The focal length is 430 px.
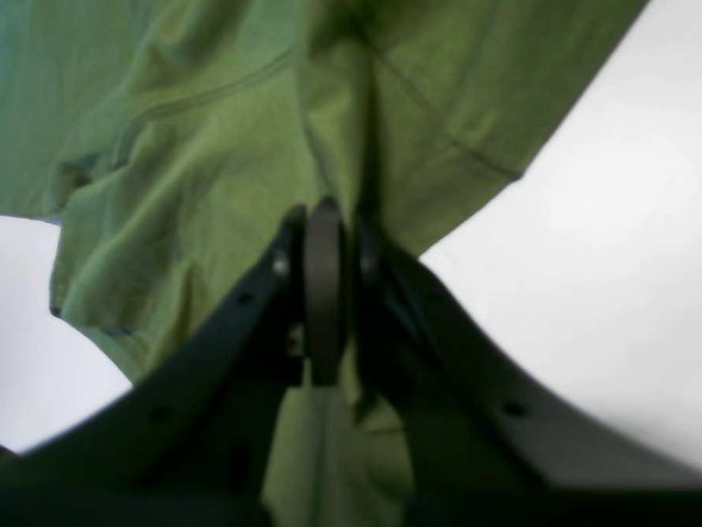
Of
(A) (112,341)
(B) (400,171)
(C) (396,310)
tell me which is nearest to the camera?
(C) (396,310)

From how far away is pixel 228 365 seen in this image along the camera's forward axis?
0.218 feet

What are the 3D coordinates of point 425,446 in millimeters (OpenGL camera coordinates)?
(13, -32, -75)

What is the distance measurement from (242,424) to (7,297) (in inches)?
9.68

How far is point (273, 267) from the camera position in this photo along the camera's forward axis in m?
0.093

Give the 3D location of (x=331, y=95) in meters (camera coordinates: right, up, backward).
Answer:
(-0.006, 0.052, -0.133)

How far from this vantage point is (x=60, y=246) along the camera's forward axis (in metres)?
0.201

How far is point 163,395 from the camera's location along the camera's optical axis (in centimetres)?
6.0

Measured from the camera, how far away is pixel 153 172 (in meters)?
0.176

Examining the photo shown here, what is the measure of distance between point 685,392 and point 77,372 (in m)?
0.233

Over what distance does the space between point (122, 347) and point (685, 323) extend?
0.192 meters

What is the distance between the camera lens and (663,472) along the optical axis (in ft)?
0.162

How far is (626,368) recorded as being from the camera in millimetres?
105

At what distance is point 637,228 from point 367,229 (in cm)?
6.6

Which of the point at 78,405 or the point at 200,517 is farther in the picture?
the point at 78,405

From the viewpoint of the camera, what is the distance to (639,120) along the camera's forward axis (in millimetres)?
107

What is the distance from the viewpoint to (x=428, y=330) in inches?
2.94

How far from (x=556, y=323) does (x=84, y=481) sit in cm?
10.7

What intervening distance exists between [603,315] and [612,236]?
20mm

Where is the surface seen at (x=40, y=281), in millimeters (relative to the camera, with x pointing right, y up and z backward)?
(-162, -9, -219)

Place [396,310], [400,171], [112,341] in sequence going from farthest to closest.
[112,341] > [400,171] > [396,310]

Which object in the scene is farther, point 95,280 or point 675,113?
point 95,280

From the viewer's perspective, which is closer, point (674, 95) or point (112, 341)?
point (674, 95)
